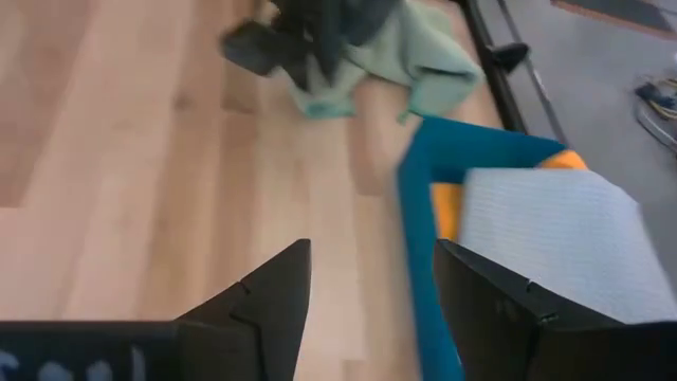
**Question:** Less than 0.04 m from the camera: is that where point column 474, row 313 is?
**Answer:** no

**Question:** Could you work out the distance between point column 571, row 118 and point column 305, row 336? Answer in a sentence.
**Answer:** It comes to 2.383 m.

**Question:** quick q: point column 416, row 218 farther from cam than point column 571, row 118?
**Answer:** no

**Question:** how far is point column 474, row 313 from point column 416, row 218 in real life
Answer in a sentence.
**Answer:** It's about 0.235 m.

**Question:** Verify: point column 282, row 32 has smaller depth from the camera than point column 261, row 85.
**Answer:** yes

